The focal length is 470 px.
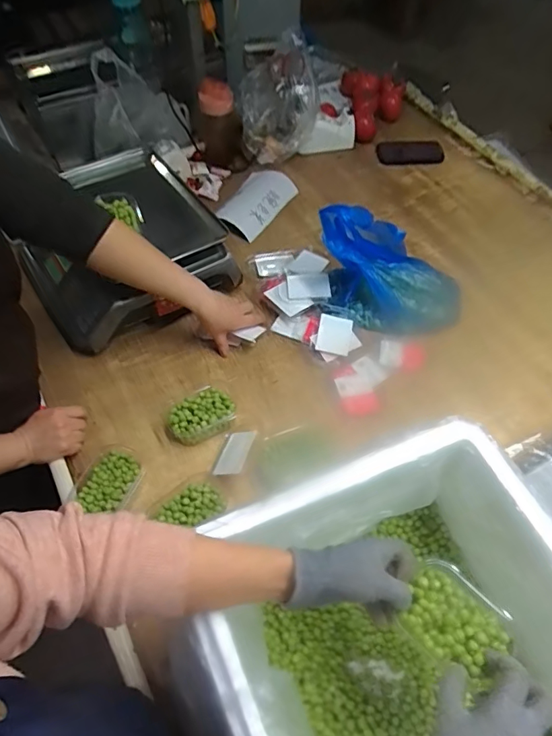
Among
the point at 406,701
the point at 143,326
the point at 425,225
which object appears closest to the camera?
the point at 406,701

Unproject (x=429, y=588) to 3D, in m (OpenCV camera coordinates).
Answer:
(0.149, 0.216, 0.420)

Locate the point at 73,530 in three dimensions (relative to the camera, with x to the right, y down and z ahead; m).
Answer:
(-0.158, 0.128, 0.342)

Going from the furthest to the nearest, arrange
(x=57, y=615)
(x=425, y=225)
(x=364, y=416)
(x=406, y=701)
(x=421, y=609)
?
(x=425, y=225) → (x=364, y=416) → (x=406, y=701) → (x=421, y=609) → (x=57, y=615)

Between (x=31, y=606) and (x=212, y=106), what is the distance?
1.082 meters

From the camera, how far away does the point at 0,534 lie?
1.001 feet

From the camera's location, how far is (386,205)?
3.821ft

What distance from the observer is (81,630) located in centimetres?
52.5

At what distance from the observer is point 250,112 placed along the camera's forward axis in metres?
1.235

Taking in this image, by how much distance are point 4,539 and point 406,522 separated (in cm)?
47.4

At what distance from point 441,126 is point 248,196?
0.609 meters

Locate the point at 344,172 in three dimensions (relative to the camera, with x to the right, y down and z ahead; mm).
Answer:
(165, -454, 1241)

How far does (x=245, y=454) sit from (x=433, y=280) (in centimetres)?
50.3

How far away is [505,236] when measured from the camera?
1.111m

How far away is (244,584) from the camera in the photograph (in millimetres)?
362

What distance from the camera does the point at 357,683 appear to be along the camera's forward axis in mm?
506

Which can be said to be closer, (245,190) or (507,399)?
(507,399)

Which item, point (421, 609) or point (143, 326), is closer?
point (421, 609)

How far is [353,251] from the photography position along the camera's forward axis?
0.848 metres

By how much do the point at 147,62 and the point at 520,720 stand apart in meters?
1.414

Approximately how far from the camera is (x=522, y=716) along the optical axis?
318mm

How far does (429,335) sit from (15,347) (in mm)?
696

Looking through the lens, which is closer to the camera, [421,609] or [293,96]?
[421,609]
